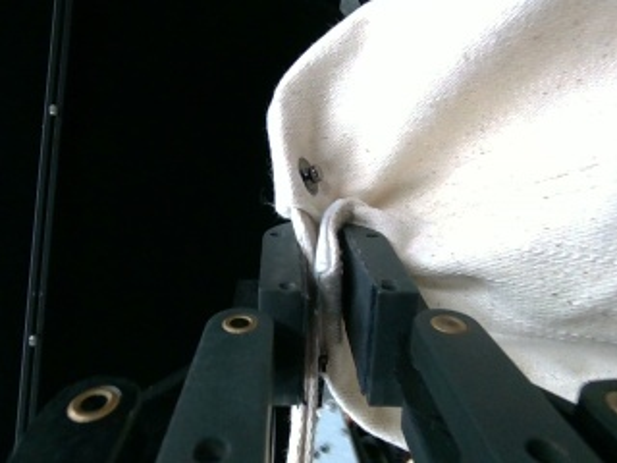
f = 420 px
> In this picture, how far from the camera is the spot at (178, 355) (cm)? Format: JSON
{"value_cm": 113.2}
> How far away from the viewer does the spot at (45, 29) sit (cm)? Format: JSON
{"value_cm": 91.7}
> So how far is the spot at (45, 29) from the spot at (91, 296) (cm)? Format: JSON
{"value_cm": 62.8}
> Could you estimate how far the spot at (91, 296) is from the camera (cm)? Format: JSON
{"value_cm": 99.5}
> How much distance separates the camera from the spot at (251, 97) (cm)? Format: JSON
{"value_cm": 123.8}
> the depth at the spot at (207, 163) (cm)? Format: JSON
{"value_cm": 116.3}
